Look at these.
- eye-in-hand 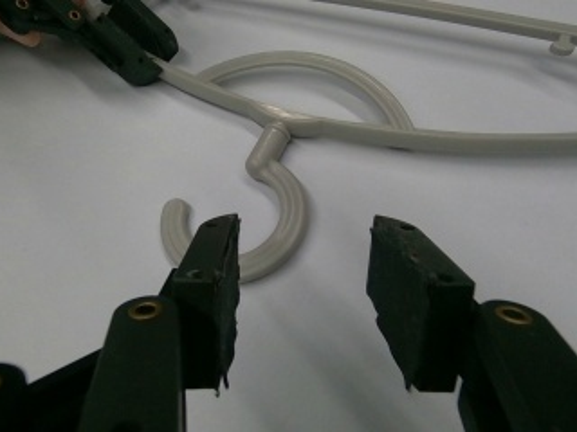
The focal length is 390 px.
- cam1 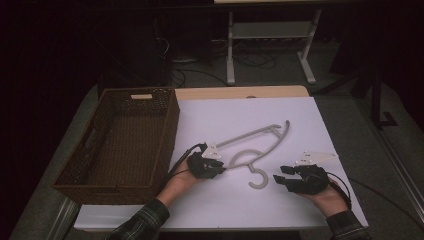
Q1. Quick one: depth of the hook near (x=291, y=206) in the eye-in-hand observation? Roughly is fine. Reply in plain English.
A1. Looking through the camera, the hook near (x=291, y=206) in the eye-in-hand observation is about 18 centimeters away.

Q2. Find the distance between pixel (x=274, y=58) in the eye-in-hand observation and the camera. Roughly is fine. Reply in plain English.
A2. The z-distance from the camera to pixel (x=274, y=58) in the eye-in-hand observation is 23 centimeters.

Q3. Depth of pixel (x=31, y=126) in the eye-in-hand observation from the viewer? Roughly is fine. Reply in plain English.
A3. The z-distance from the camera to pixel (x=31, y=126) in the eye-in-hand observation is 22 centimeters.

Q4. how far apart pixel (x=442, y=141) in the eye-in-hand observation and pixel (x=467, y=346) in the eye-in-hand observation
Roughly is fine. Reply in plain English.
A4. Pixel (x=467, y=346) in the eye-in-hand observation lies at a distance from pixel (x=442, y=141) in the eye-in-hand observation of about 14 centimeters.

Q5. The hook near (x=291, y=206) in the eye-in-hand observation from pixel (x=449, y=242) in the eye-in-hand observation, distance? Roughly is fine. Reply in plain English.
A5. The distance separating the hook near (x=291, y=206) in the eye-in-hand observation and pixel (x=449, y=242) in the eye-in-hand observation is roughly 7 centimeters.

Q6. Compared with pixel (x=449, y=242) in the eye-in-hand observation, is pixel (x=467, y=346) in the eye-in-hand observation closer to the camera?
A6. Yep

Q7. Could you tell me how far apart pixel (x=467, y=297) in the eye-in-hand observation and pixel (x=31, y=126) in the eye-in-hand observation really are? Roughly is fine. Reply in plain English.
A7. From pixel (x=467, y=297) in the eye-in-hand observation to pixel (x=31, y=126) in the eye-in-hand observation it is 24 centimeters.

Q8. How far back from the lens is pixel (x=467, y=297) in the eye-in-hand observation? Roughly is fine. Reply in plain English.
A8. From where the picture was taken, pixel (x=467, y=297) in the eye-in-hand observation is about 7 centimeters away.

